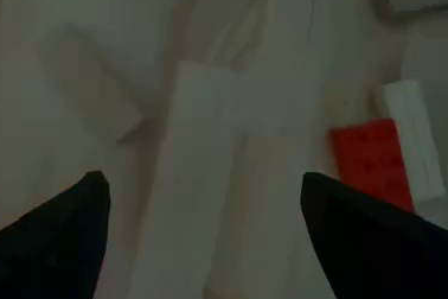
<question>How much more forward travel do the fingers need to be level with the red brick at (371, 164) in m?</question>
<answer>Estimated 0.107 meters.</answer>
<question>tcp to the pale block at (411, 135) along the approach axis, how far
I need it in m.</question>
<answer>0.116 meters.</answer>
<question>Lateral offset direction of the pale block at (411, 135) relative to the TCP: left or right?</question>
<answer>From what I can see, right.</answer>
<question>How much left-right adjustment before the fingers are lined up with the red brick at (371, 164) in m?</question>
<answer>Approximately 0.105 meters to the right.</answer>
